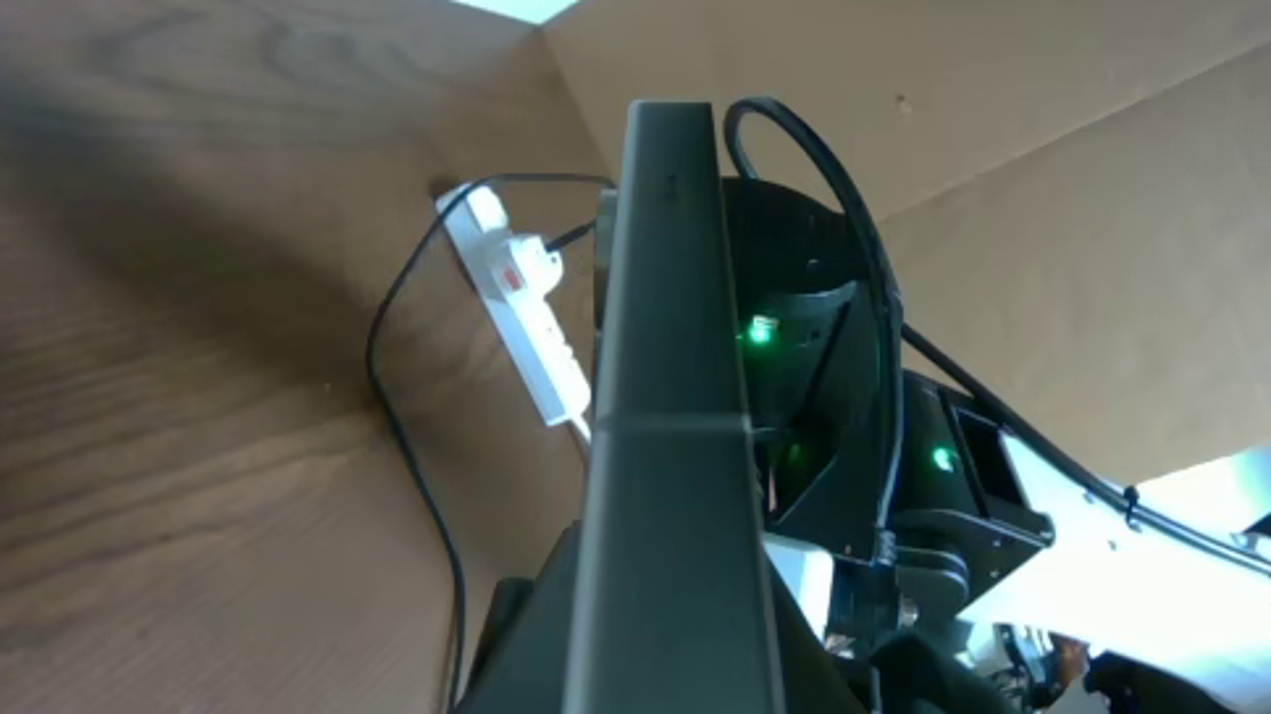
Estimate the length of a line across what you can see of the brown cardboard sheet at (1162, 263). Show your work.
Real size ≈ 39.2 cm
Edge pixels: (1097, 122), (1247, 446)
Size in pixels = sqrt((1247 - 1097)^2 + (446 - 122)^2) = 357 px
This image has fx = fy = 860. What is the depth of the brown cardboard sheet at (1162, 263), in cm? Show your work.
Depth = focal length * real size / size in pixels = 860 * 39.2 / 357 = 94.4 cm
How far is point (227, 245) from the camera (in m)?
0.467
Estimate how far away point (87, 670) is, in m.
0.317
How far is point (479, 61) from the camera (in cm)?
87.7
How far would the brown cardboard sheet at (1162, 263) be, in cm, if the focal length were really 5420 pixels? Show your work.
Depth = focal length * real size / size in pixels = 5420 * 39.2 / 357 = 595.1 cm
